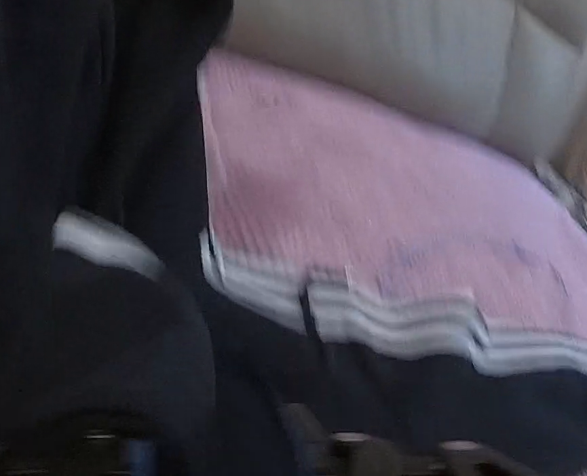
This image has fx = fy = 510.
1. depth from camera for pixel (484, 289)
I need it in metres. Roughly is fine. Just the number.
0.45
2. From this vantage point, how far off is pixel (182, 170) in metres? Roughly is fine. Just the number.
0.28
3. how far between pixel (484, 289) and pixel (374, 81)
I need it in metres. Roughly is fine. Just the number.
0.55
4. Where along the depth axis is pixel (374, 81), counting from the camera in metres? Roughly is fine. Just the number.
0.90
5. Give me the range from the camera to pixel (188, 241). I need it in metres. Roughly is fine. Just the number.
0.28
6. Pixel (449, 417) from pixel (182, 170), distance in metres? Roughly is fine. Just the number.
0.22
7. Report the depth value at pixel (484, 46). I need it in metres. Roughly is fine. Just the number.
0.97
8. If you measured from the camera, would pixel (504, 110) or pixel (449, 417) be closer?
pixel (449, 417)
